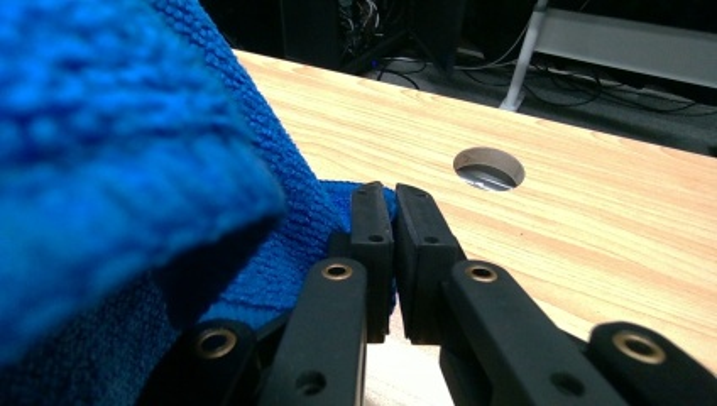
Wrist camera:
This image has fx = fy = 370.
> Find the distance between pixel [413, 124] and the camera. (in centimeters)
30.3cm, roughly.
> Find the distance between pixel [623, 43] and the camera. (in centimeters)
114.6cm, roughly.
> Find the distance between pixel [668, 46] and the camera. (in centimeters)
109.4cm, roughly.
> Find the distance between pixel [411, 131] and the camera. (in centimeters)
29.6cm, roughly.
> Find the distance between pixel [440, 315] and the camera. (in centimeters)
7.9cm, roughly.
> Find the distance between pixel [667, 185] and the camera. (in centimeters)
24.7cm, roughly.
